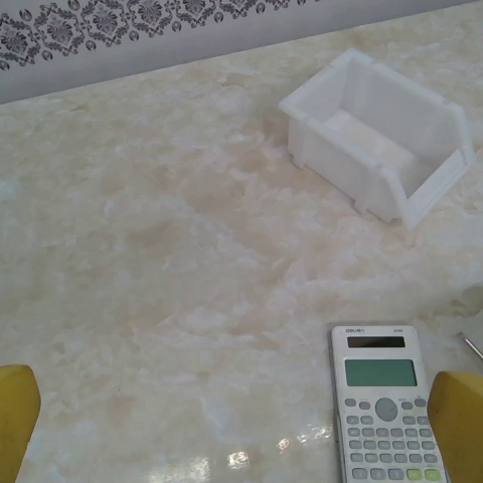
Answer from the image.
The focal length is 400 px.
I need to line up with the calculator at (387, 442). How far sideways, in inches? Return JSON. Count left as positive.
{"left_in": -5.0}
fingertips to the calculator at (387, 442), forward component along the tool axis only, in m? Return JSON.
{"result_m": 0.148}
